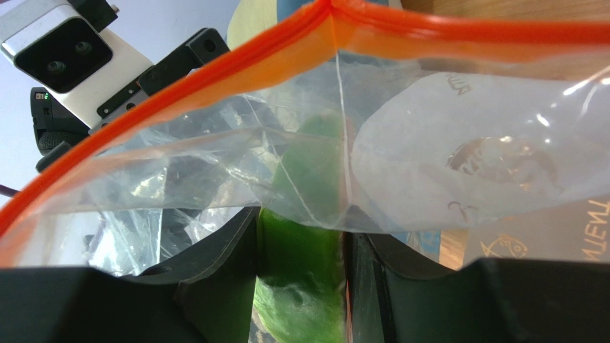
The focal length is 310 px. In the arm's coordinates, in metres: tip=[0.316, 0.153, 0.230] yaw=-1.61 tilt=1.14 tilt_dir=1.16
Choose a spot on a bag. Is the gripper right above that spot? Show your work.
Bag: pixel (407, 120)
Where the gripper would land: (556, 126)
Offset right in the image ~ -0.053 m
Offset up in the image ~ 0.003 m
Image right, in the arm's axes = (cos(yaw), sin(yaw)) = (cos(-1.61), sin(-1.61)) = (-0.039, -0.999)
Image up, in the arm's axes = (-sin(yaw), cos(yaw)) = (0.999, -0.039)
Move = offset right * image right + offset up * image up = -0.053 * (-0.039, -0.999) + 0.003 * (0.999, -0.039) = (0.005, 0.053) m
Target = tip + move = (0.316, 0.153) + (0.005, 0.053) = (0.321, 0.206) m
Distance to move = sqrt(0.005**2 + 0.053**2) = 0.053 m
Lined up (within 0.02 m)? 0.053 >= 0.02, so no
